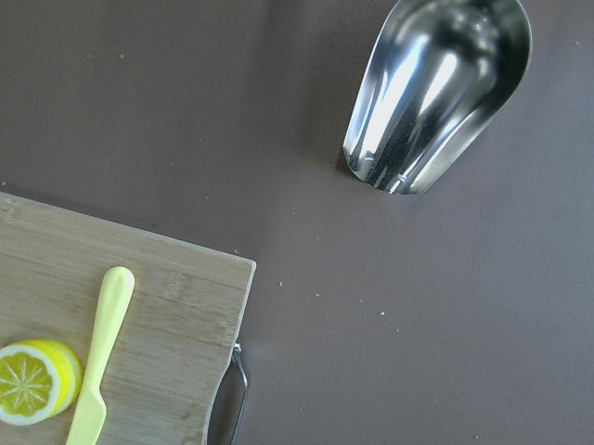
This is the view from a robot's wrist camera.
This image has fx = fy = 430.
I want to know how far point <453, 351> is from the camera.
331 millimetres

Roughly how far is point <191, 309> from point <440, 393> in the actual scene?
202 millimetres

Find the depth of point <191, 309>.
317 millimetres

Let me know whether point <133, 181> is farther from the camera than 400 millimetres. Write 1 for yes and 0 for no.
0

Tell me how far into the scene point <271, 419> sits, measured from the camera.
337 millimetres

Quick one: depth of point <440, 393>?
333 millimetres

Where along the depth axis is point <338, 18>, counting from the camera?
319 millimetres

